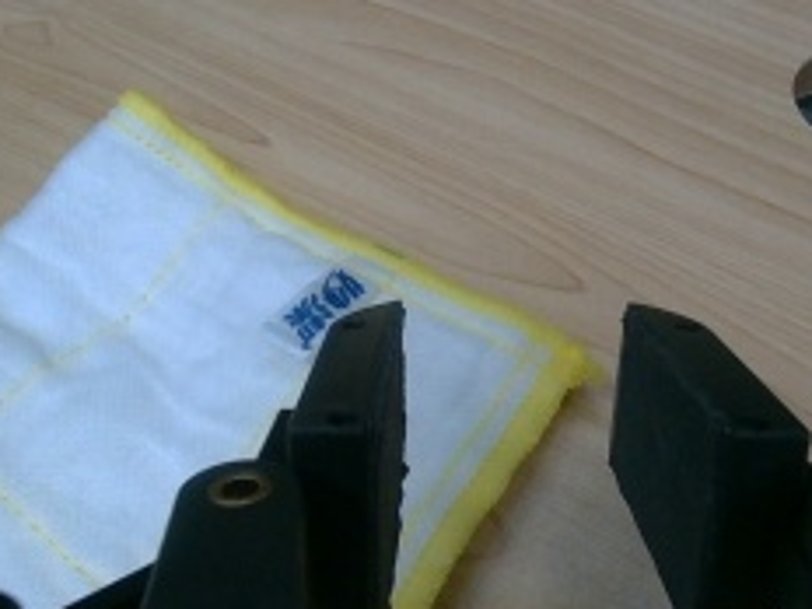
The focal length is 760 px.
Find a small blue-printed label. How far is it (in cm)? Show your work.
Pixel: (337, 292)
Edges: (284, 338), (358, 278)
Apparent span = √((358 − 284)² + (338 − 278)²) = 95 px
Actual span ≈ 2.2 cm
Distance from the camera = focal length × actual span ÷ apparent span = 760 × 2.2 ÷ 95 = 17.6 cm
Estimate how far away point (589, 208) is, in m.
0.196
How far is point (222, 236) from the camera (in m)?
0.191
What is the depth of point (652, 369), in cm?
9.3
